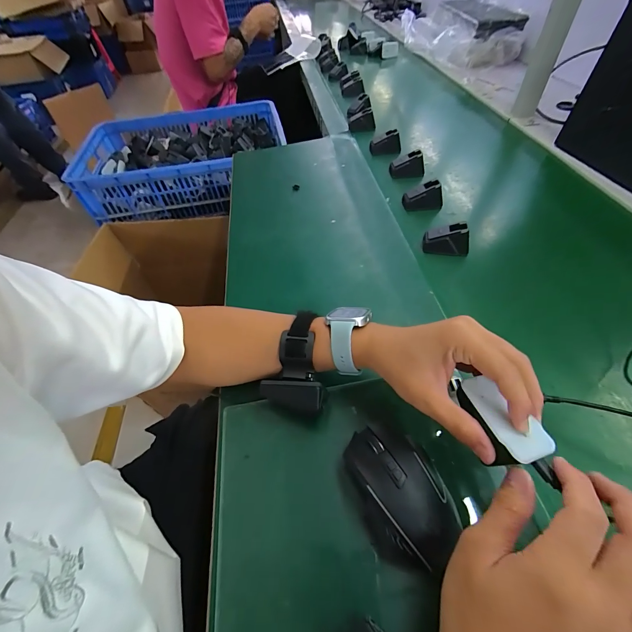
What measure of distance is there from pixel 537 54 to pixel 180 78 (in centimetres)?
120.4

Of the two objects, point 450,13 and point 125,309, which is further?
point 450,13

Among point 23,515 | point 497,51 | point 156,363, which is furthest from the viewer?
point 497,51

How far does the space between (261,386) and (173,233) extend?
2.457 ft

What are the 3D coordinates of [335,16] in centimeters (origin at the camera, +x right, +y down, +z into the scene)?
(12.2, -188.6, 194.5)

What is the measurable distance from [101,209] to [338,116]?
71.7cm

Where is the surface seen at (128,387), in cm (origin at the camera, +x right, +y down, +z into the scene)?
(-17.9, 6.9, 29.6)

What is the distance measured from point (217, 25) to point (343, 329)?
1324 mm

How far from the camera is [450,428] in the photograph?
0.790 feet

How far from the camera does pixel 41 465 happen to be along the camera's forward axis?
0.230m

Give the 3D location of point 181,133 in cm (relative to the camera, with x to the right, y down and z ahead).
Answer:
(-46.6, -62.9, 106.8)

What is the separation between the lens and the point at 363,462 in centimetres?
27.5

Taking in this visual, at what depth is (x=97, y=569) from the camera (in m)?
0.250

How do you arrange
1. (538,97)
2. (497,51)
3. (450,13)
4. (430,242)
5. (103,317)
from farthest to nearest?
1. (450,13)
2. (497,51)
3. (538,97)
4. (430,242)
5. (103,317)

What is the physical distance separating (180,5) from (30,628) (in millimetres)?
1557

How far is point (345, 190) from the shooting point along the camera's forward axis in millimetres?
606

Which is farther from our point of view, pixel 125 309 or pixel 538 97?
pixel 538 97

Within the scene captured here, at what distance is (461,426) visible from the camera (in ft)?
0.773

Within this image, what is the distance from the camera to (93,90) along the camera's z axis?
1991 millimetres

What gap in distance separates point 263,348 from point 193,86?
1.360 m

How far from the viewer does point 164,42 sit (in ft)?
3.824

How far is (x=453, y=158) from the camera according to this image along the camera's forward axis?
92.9 centimetres

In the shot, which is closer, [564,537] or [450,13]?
[564,537]
